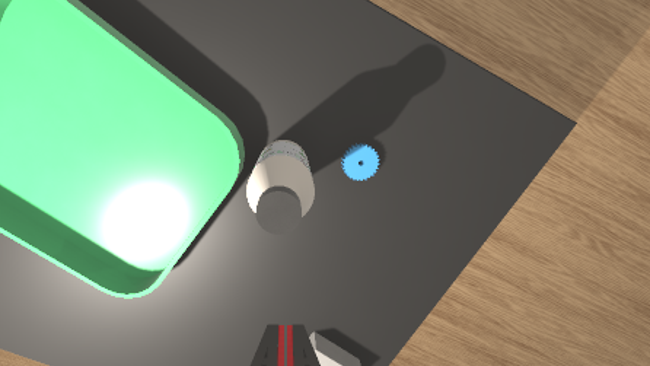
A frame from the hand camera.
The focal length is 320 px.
Is the gap between the fingertips and the tray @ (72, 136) smaller than 400 mm? Write 1 for yes and 0 for no. Answer: 1
how far do I still have to push forward to be even with the bottle
(Unit: mm) Answer: 101 mm
Check whether the end effector's approach axis comes within 40 mm of the gear. Write 1 for yes and 0 for no. Answer: 0
How far ahead of the fingertips, along the approach axis, is the block in mm? Answer: 231 mm
How far should the end effector advance along its axis to be level with the gear in mm? Answer: 243 mm
